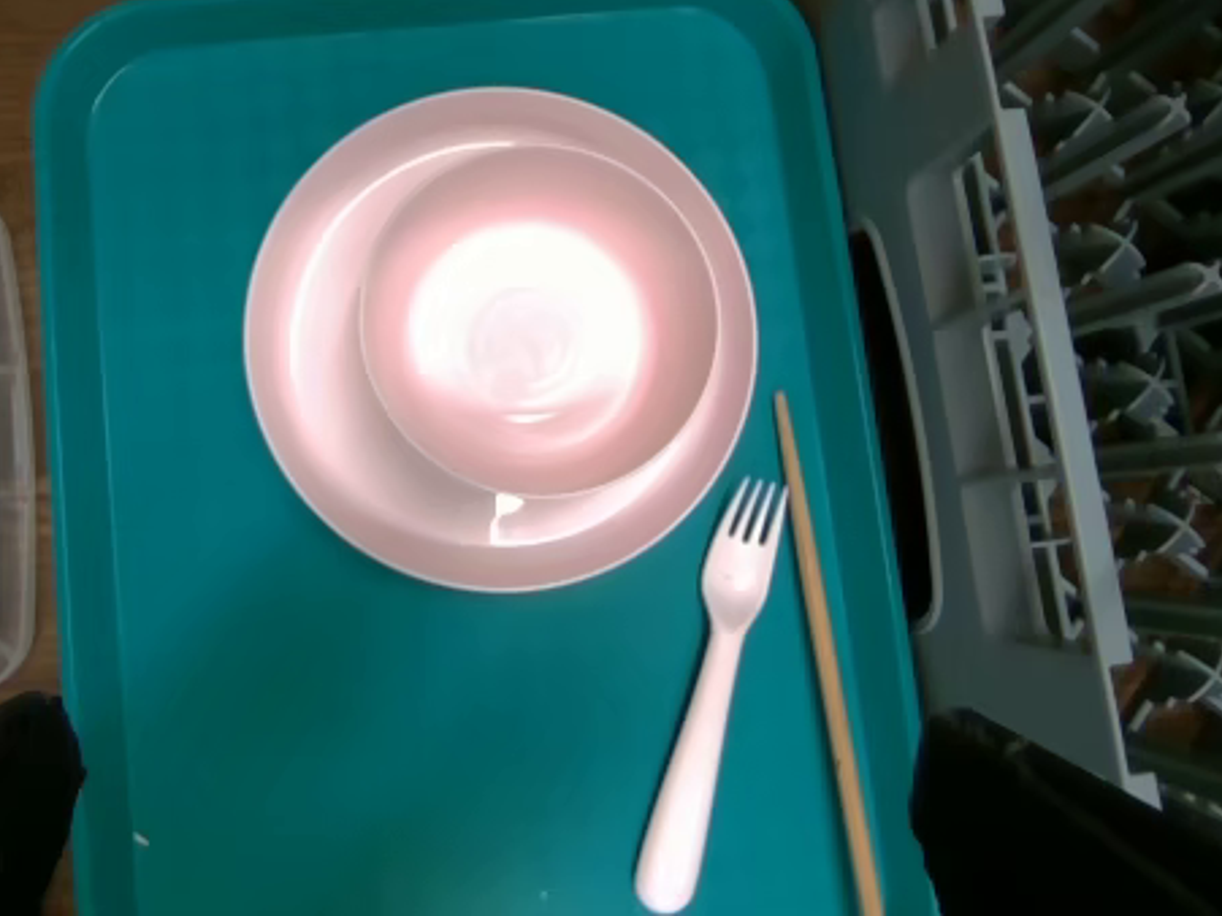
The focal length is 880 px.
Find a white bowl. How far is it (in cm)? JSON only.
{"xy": [540, 304], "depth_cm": 33.1}
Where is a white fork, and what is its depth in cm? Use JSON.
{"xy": [751, 527], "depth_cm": 32.9}
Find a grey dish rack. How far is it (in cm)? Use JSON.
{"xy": [1096, 93], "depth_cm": 33.3}
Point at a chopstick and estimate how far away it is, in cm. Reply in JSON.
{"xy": [860, 846], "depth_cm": 30.7}
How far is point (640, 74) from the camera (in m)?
0.350
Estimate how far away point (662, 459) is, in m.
0.324
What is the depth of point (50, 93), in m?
0.327
